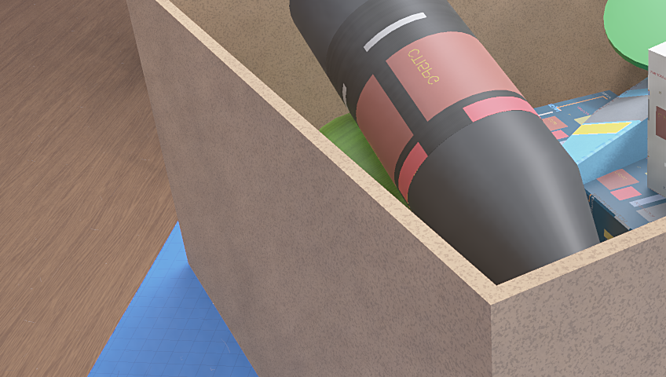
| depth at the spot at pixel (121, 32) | 351.2 cm |
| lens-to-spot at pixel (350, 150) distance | 37.9 cm |
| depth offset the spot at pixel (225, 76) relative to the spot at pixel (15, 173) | -225.5 cm |
